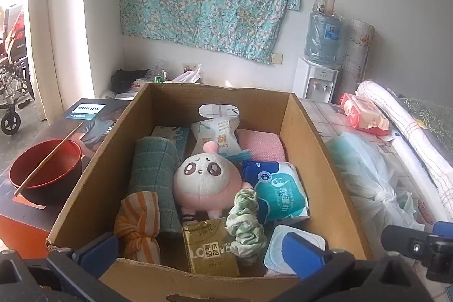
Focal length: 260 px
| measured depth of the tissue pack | 0.279m |
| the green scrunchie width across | 0.038m |
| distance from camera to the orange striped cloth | 0.282m |
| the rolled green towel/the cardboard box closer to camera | The cardboard box |
